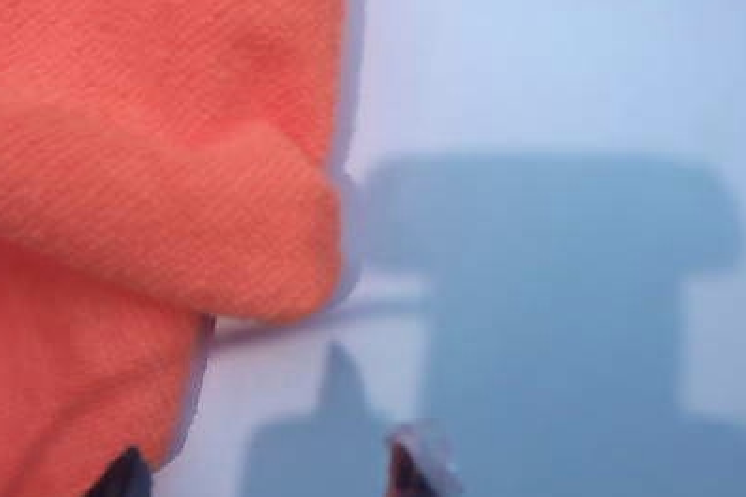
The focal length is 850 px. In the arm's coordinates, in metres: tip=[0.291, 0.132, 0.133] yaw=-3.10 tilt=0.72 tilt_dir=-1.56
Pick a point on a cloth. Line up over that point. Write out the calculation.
Cloth: pixel (19, 113)
Going straight down, the gripper lands at: (305, 371)
Error right in the image ~ -0.051 m
Error up in the image ~ 0.048 m
Image right, in the arm's axes = (cos(yaw), sin(yaw)) = (cos(-3.10), sin(-3.10)) = (-0.999, -0.042)
Image up, in the arm's axes = (-sin(yaw), cos(yaw)) = (0.042, -0.999)
Move = error right * image right + error up * image up = -0.051 * (-0.999, -0.042) + 0.048 * (0.042, -0.999) = (0.053, -0.046) m
Target = tip + move = (0.291, 0.132) + (0.053, -0.046) = (0.344, 0.086) m
Length of the move = sqrt(0.053**2 + (-0.046)**2) = 0.070 m
Lined up already (within 0.02 m)? 0.070 >= 0.02, so no
